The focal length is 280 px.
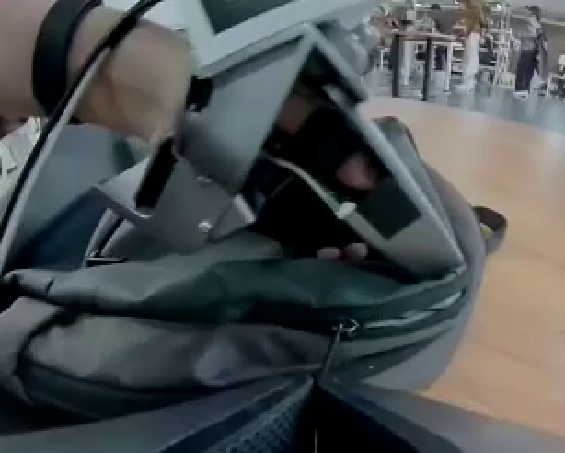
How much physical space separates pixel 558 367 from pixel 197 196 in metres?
0.243

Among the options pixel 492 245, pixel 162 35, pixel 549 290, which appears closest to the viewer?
pixel 162 35

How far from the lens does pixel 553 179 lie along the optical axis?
0.315 m

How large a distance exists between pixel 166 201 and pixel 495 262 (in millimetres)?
268

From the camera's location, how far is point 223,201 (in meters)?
0.115

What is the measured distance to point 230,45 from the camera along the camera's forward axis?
0.083m

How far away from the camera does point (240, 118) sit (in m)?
0.093

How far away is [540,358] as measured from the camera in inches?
5.12

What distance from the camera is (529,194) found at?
0.961ft

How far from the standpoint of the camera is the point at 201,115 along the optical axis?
9.5 centimetres

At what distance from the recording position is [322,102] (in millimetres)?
101

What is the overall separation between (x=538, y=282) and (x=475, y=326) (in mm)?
84

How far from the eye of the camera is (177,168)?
11.0 cm

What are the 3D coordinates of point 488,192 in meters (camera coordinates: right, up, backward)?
(0.273, 0.050, -0.312)

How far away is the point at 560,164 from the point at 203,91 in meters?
0.585

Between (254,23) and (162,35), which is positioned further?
(162,35)

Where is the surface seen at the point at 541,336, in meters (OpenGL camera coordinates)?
(0.187, -0.078, -0.142)

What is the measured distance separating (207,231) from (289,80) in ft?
0.237

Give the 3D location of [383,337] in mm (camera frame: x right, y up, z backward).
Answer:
(46, -51, -116)

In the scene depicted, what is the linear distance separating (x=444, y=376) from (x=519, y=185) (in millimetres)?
331

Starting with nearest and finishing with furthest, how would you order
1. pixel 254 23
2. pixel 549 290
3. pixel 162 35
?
pixel 254 23 → pixel 162 35 → pixel 549 290

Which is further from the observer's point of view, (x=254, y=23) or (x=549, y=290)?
(x=549, y=290)

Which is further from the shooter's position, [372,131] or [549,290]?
[549,290]
